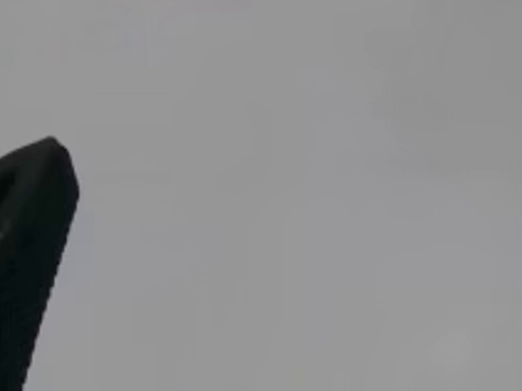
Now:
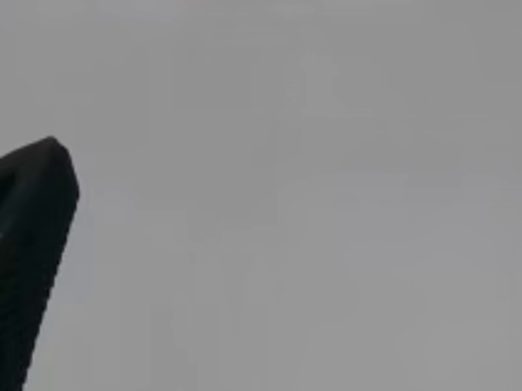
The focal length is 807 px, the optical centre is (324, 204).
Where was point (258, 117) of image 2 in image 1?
[260, 119]
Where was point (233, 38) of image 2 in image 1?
[235, 41]
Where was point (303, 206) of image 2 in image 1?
[304, 207]
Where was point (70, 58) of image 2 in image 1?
[74, 60]
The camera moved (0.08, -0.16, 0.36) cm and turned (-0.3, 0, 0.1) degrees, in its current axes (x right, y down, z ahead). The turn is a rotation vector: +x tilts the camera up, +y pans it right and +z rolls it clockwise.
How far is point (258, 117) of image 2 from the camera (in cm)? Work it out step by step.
Match in image 1: (260, 119)
Lens distortion: small
With the camera's turn undone = (260, 119) rotated by (0.3, 0, -0.1) degrees = (260, 115)
Parallax in x = 260 − 258 = 2 px, too small to triangulate
Depth ≈ 36.3 cm
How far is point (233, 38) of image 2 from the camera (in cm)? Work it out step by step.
Match in image 1: (235, 41)
Lens distortion: small
With the camera's turn undone = (235, 41) rotated by (0.3, 0, -0.1) degrees = (235, 37)
Parallax in x = 235 − 233 = 2 px, too small to triangulate
Depth ≈ 40.8 cm
